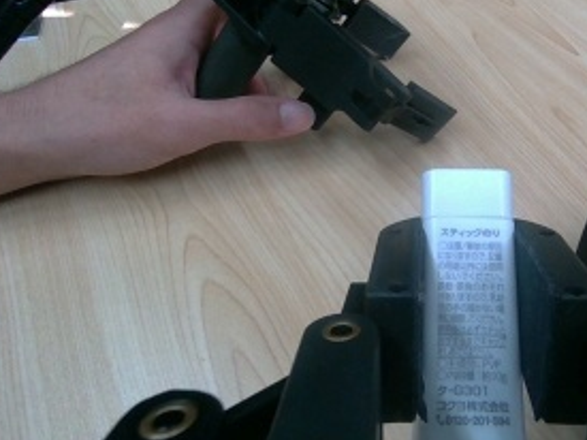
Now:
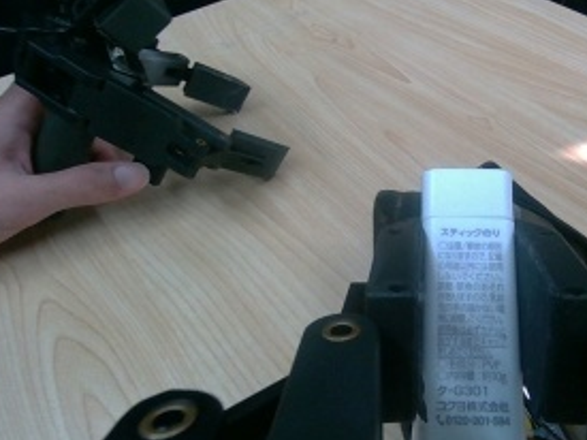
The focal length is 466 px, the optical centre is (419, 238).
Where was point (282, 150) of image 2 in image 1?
[451, 113]
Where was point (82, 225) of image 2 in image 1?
[227, 159]
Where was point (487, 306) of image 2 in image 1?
moved
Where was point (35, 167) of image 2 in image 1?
[197, 91]
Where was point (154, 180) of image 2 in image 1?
[317, 124]
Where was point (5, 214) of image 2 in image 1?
[168, 138]
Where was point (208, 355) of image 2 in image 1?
hidden
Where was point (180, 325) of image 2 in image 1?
[333, 292]
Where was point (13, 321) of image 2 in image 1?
[160, 253]
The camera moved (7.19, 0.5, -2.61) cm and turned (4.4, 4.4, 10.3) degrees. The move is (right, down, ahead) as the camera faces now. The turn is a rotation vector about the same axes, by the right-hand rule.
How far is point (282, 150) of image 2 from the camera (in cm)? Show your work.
Same point in image 1: (451, 113)
Lens distortion: small
Without the rotation = (451, 113) rotated by (-4.4, -4.4, -10.3) degrees = (396, 150)
Shift in x = 396 - 282 = 114 px
Pixels from centre = 396 - 419 = -23 px
Depth = (focal length · move right - pixels from centre · move ahead) / shift = (466 · 7.19 - (-23) · (-2.61)) / 114 = (3350.54 - 60.03) / 114 = 3290.51 / 114 = 28.9 cm
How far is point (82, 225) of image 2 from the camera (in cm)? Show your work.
Same point in image 1: (227, 159)
Lens distortion: small
Without the rotation = (227, 159) rotated by (-4.4, -4.4, -10.3) degrees = (177, 233)
Shift in x = 177 - 82 = 95 px
Pixels from centre = 177 - 419 = -242 px
Depth = (focal length · move right - pixels from centre · move ahead) / shift = (466 · 7.19 - (-242) · (-2.61)) / 95 = (3350.54 - 631.62) / 95 = 2718.92 / 95 = 28.6 cm
